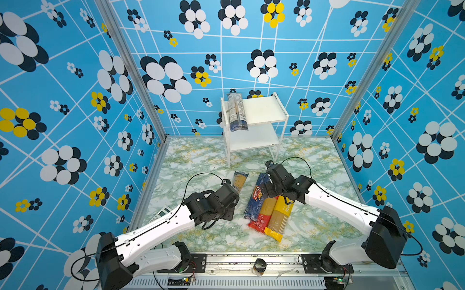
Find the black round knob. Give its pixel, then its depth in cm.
(259, 265), 65.8 cm
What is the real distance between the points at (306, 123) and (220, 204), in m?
0.892
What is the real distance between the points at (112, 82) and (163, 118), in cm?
39.1
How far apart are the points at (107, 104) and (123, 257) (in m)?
0.627
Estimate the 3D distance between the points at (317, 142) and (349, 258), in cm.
76.2
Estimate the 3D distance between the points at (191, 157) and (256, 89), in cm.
56.6
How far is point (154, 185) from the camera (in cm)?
99.8
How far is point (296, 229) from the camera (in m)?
0.843
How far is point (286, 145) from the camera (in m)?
1.182
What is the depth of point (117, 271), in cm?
38.4
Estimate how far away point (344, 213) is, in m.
0.475
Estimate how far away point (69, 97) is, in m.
0.582
